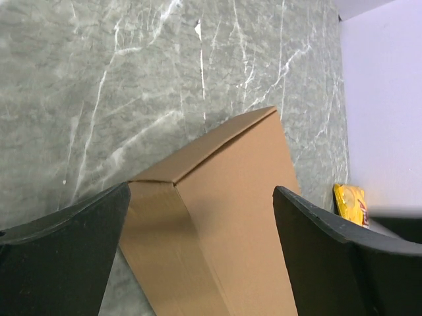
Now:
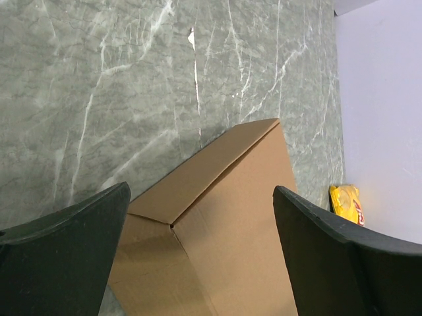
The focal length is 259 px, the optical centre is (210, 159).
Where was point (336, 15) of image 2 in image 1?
[341, 20]
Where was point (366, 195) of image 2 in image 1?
[372, 197]
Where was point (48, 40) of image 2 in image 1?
[69, 19]
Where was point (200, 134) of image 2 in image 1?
[205, 118]
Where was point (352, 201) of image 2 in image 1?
[357, 200]
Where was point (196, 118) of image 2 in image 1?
[201, 103]
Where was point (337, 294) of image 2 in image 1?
on the gripper
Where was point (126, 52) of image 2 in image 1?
[138, 36]
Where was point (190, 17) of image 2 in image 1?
[197, 10]
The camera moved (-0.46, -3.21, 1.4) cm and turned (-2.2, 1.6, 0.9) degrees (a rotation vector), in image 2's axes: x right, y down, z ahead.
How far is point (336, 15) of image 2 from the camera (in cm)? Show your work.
Match in image 1: (341, 20)
Lens distortion: small
Corrected for the turn = (341, 20) rotated by (2.2, -1.6, -0.9) degrees = (332, 7)
Disparity in y = 7 - 15 = -8 px, too small to triangulate
Estimated depth: about 77.1 cm
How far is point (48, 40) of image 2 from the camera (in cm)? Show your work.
Match in image 1: (69, 19)
Lens distortion: small
Corrected for the turn = (69, 19) rotated by (2.2, -1.6, -0.9) degrees = (54, 6)
Disparity in y = 6 - 40 = -34 px
Pixels from centre = 6 - 159 = -153 px
Depth = (focal length * move down - pixels from centre * move ahead) / disparity = (259 * (-3.21) - (-153) * 1.4) / (-34) = (-831.39 - (-214.2)) / (-34) = -617.19 / (-34) = 18.2 cm
